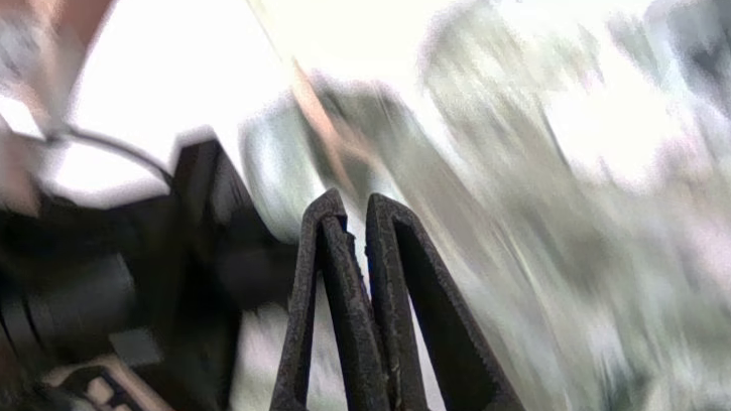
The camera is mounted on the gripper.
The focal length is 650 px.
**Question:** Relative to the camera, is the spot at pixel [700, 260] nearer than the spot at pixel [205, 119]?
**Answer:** yes

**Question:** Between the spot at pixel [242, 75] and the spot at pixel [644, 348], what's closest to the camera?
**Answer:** The spot at pixel [644, 348] is nearer the lens.

